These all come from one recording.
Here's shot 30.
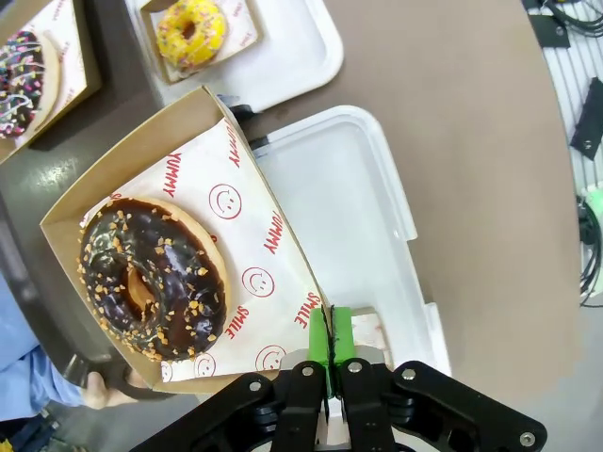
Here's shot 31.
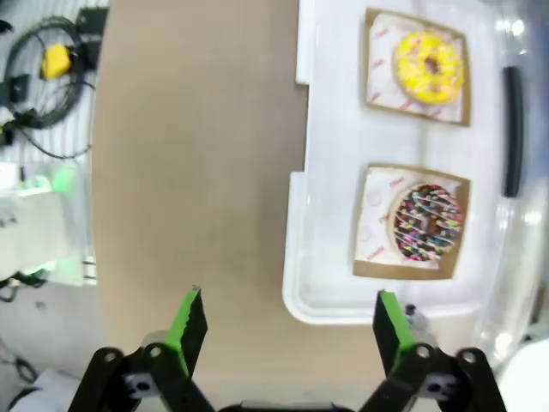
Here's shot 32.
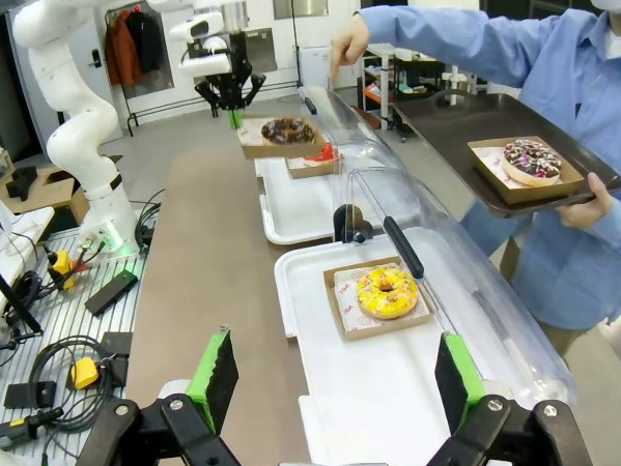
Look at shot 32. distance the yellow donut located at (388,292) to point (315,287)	12.1 cm
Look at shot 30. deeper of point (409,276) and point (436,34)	Point (409,276)
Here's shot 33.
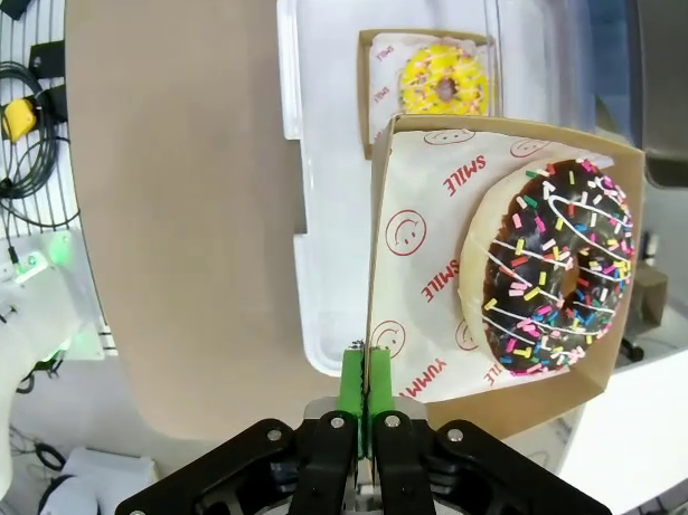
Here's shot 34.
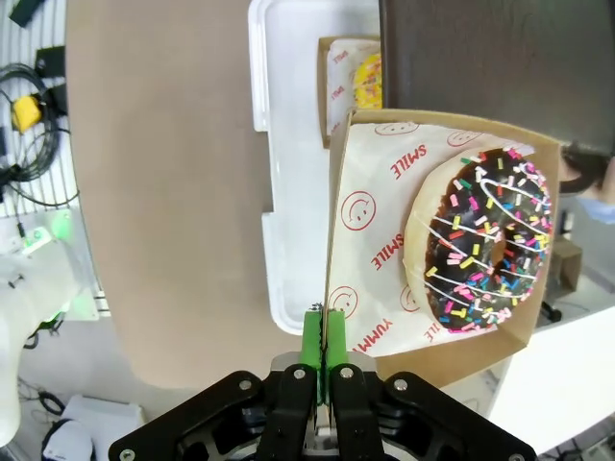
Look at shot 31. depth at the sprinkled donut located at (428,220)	33.0 cm
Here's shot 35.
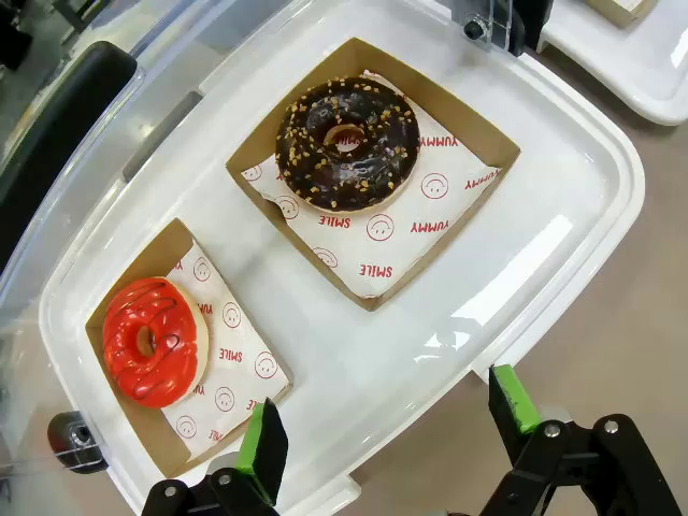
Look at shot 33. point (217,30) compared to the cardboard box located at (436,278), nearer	The cardboard box located at (436,278)
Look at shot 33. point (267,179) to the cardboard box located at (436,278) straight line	27.9 cm
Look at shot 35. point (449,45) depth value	25.7 cm
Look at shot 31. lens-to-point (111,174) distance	34.8 cm
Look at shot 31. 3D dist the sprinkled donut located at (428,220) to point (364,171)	9.5 cm
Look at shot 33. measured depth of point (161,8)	34.5 cm
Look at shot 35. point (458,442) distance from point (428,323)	8.2 cm
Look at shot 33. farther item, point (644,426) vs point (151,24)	Point (644,426)
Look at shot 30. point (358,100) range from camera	38.9 cm
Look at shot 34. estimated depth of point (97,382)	158.4 cm
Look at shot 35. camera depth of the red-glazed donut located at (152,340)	24.2 cm
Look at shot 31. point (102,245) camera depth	36.2 cm
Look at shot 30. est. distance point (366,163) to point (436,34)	19.8 cm
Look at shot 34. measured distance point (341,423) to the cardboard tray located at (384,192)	12.0 cm
